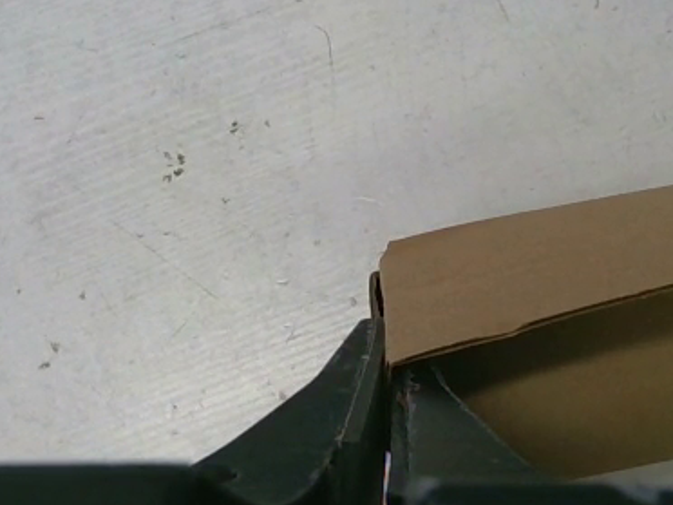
I need to know which is nearer the camera, the spot at pixel (x=641, y=400) or the spot at pixel (x=190, y=212).
the spot at pixel (x=641, y=400)
what's the real distance the spot at pixel (x=69, y=250) to the spot at pixel (x=641, y=400)
I need it in meters. No need to be exact.
0.20 m
Can you tell how much farther the camera is from the spot at pixel (x=315, y=71) than from the spot at pixel (x=612, y=453) in meters? No need to be exact.
0.11 m
Depth to the spot at pixel (x=69, y=250), please. I need it in meters. No need to be exact.
0.27 m
Compute the norm of the vector from the spot at pixel (x=612, y=453) to the spot at pixel (x=315, y=71). I need it in meters. No need to be exact.
0.18 m
Judge whether the spot at pixel (x=431, y=167) lies more than 0.2 m away from the camera. (yes/no)
yes
